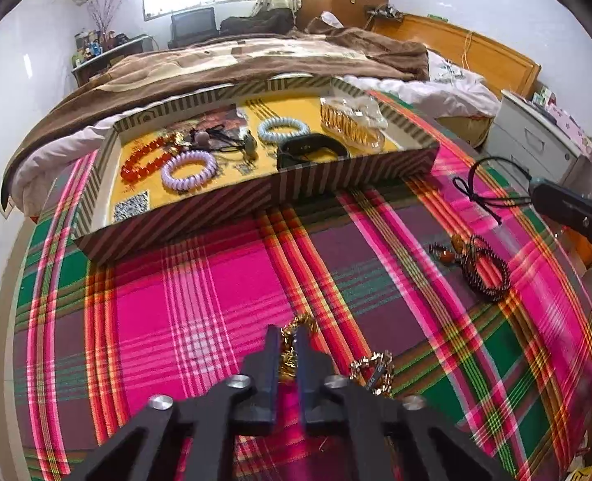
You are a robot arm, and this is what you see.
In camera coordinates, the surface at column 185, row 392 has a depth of 10.6 cm.
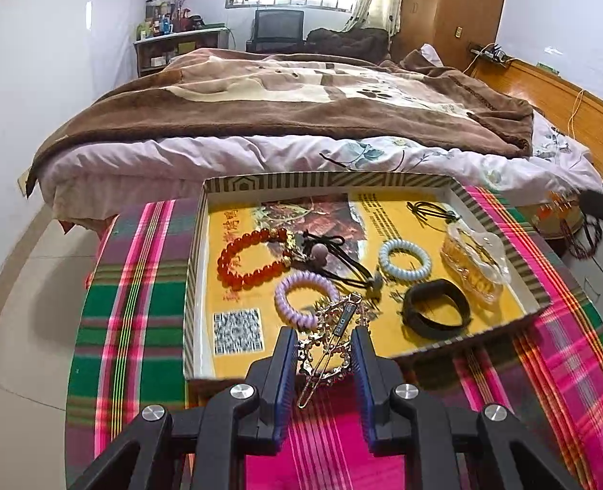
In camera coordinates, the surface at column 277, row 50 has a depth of 212.8 cm.
